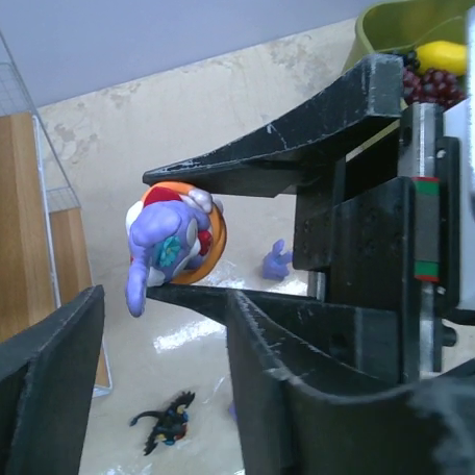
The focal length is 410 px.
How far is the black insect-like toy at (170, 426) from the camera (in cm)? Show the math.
Actual size ~ 4.4 cm
Edges: (162, 410), (177, 440)
Apparent size = sqrt((177 - 162)**2 + (440 - 410)**2) = 34 px
Distance = focal length * actual size / apparent size = 410 * 4.4 / 34 = 53.1 cm
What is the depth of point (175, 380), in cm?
58.4
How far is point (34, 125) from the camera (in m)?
0.455
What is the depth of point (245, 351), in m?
0.113
